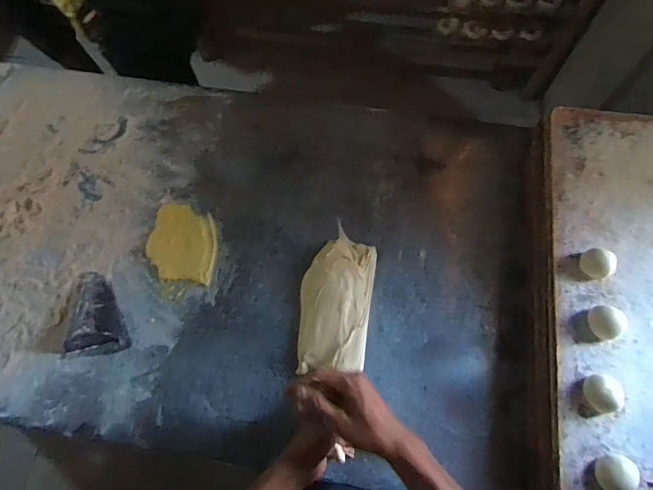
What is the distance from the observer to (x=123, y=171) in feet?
2.562

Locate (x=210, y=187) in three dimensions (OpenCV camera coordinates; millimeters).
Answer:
(-200, -100, 755)

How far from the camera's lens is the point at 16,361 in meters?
0.676

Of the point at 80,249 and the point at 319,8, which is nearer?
the point at 80,249

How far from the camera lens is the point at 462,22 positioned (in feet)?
5.219

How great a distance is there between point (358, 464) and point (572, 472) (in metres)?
0.268

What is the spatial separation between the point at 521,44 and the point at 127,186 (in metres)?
1.494

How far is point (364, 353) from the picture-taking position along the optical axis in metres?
0.647

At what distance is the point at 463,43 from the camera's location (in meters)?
1.664

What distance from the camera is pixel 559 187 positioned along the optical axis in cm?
66.2

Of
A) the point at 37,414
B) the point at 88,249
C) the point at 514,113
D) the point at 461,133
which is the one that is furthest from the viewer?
the point at 514,113

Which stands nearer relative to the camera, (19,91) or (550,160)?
(550,160)

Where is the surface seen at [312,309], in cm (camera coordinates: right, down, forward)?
(-2.2, 9.7, 66.3)

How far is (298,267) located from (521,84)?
4.724 ft

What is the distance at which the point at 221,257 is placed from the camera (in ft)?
2.339

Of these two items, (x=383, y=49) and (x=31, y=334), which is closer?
(x=31, y=334)

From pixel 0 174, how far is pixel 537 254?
91.3cm

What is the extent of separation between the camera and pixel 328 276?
67.5cm

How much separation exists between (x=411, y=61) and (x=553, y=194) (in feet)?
4.429

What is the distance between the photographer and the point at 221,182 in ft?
2.489

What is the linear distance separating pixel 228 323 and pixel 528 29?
152.2 centimetres

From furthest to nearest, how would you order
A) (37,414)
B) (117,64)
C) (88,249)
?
(117,64)
(88,249)
(37,414)

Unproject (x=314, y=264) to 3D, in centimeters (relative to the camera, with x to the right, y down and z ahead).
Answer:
(-1.9, 3.0, 68.6)
